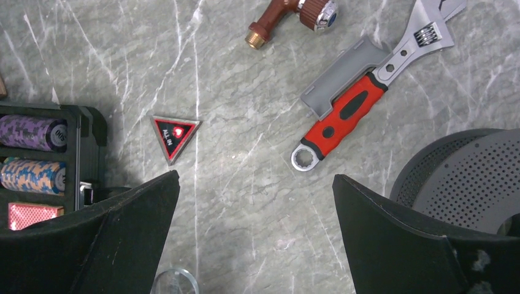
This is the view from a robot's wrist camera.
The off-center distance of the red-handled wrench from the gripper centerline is 18 centimeters to the right.
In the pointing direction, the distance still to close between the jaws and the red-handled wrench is 19 centimeters.
